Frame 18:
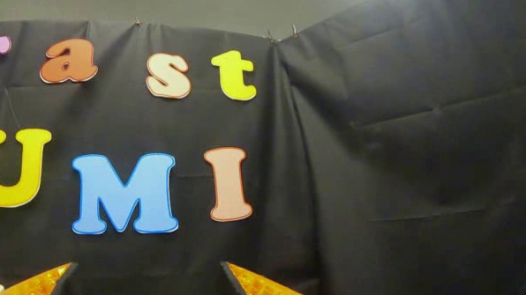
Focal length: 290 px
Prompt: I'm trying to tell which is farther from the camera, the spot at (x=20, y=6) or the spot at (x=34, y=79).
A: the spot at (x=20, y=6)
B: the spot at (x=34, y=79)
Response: A

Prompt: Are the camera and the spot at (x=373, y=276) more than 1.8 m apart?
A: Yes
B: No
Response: B

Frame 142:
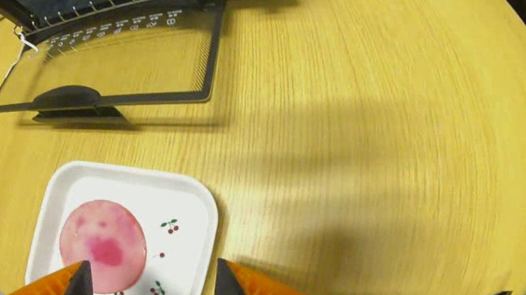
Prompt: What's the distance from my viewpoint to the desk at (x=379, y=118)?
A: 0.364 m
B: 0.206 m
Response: B

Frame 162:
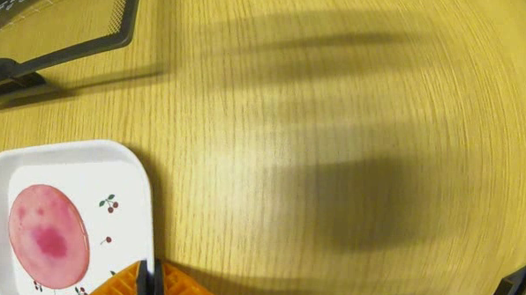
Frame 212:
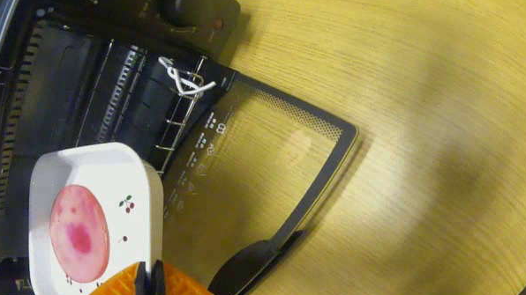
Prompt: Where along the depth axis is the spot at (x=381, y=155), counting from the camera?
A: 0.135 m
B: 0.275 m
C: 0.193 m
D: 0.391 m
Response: C

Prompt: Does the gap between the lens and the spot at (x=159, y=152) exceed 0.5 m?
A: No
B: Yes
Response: A

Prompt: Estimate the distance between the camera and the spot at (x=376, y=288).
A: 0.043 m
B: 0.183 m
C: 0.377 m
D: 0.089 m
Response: B

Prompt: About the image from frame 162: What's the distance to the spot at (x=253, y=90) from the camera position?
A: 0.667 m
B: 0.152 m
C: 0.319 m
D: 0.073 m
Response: B

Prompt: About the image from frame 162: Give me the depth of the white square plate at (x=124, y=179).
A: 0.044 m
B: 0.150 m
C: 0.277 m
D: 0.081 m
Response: B

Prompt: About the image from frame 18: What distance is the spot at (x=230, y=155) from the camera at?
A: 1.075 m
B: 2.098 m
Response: A

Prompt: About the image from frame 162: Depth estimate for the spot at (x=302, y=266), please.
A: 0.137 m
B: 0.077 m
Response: A

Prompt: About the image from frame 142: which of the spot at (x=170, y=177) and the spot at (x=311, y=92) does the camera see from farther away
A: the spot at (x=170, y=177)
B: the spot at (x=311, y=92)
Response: B

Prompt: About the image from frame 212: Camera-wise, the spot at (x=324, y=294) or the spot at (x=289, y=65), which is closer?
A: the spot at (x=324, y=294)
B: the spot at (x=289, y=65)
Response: A

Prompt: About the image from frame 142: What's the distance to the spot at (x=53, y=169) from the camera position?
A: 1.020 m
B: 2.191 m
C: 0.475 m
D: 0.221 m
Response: D

